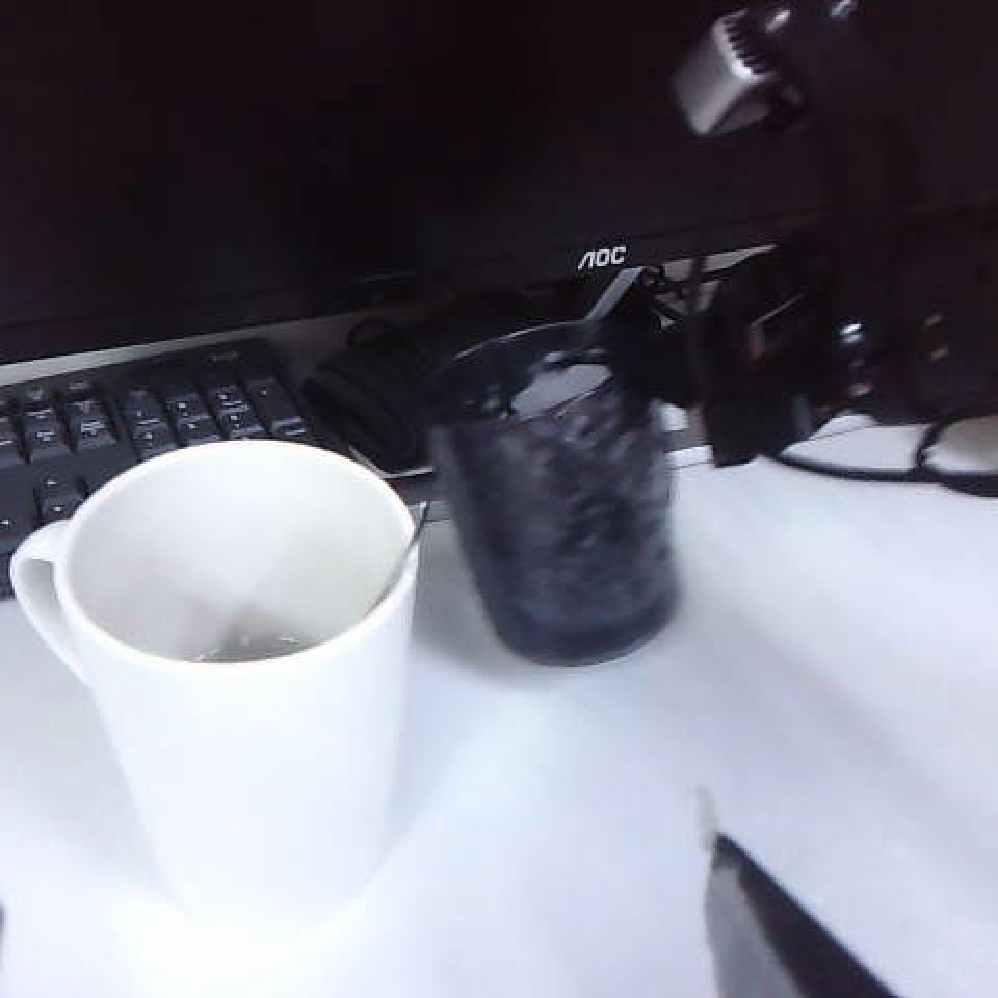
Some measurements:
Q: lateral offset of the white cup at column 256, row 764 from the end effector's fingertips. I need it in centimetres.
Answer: left 3.2 cm
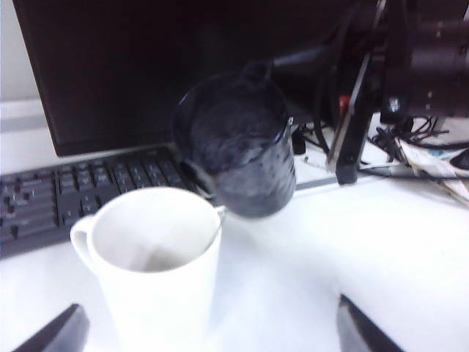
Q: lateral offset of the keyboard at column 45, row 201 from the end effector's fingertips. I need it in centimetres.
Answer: left 21.3 cm
